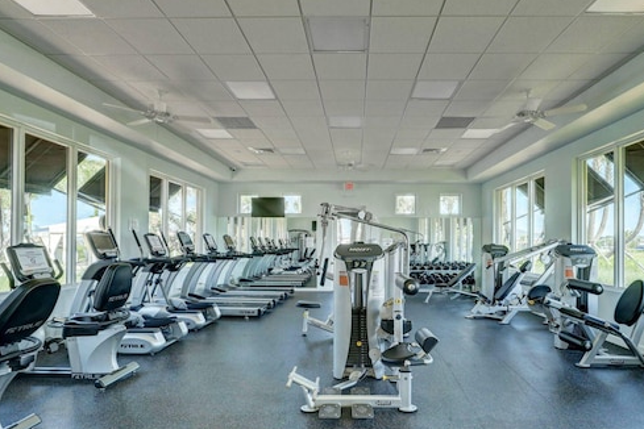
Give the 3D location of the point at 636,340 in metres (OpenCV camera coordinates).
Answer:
(3.20, 1.28, 3.73)

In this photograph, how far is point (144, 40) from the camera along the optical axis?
398cm

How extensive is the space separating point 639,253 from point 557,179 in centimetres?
202

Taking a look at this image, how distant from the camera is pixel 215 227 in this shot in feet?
34.1

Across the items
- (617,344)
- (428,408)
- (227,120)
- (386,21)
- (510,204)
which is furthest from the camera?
(510,204)

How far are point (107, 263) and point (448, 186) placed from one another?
8268 millimetres

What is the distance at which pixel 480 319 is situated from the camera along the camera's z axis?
6.34 metres

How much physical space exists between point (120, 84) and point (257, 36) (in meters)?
2.32

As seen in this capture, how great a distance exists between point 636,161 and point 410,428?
4590mm

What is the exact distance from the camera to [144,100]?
5.69 meters

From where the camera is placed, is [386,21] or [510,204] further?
[510,204]

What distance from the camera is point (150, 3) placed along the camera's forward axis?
3378 millimetres

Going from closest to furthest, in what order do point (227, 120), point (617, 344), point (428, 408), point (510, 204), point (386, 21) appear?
point (428, 408)
point (386, 21)
point (617, 344)
point (227, 120)
point (510, 204)

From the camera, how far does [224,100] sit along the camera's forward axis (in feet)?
18.0

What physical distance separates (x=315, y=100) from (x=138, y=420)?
410 centimetres

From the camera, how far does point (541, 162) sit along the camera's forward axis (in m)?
6.88

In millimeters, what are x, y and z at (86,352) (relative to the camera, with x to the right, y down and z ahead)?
(-2040, 1209, 3511)

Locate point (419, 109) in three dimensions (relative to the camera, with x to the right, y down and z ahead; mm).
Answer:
(1380, -1449, 5559)

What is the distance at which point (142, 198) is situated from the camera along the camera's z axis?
7019 millimetres

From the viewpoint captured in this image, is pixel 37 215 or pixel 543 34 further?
pixel 37 215

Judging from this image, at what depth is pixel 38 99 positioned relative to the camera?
15.9 feet

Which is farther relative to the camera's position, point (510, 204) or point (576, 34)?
point (510, 204)

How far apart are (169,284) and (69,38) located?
3.09m
